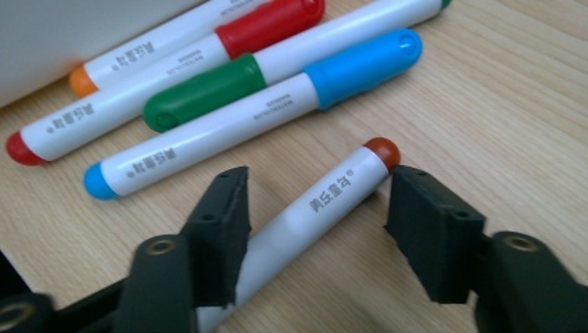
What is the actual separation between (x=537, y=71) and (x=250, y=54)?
117 mm

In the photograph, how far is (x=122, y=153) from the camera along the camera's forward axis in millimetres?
105

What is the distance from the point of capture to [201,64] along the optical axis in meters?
0.115

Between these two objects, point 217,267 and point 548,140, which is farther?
point 548,140

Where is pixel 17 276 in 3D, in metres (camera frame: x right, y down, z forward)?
(-0.102, 0.041, 0.111)

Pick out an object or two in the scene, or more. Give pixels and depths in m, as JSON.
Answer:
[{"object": "brown-tipped marker", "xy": [339, 190], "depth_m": 0.100}]

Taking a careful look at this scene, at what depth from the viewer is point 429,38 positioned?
0.428ft

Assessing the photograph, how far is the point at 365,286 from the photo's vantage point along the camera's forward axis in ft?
0.334

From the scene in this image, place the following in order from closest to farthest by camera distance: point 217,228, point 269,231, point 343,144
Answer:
point 217,228
point 269,231
point 343,144

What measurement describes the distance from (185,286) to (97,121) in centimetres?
8.9

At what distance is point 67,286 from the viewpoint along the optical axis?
0.106 m

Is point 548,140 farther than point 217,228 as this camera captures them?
Yes

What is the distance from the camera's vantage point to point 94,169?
104 millimetres

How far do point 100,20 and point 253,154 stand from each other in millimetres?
73

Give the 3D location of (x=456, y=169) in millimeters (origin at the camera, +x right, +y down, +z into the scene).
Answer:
(61, 1, 112)

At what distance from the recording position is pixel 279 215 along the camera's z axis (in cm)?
10.1

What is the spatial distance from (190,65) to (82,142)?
51mm

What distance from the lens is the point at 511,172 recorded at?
0.111 meters
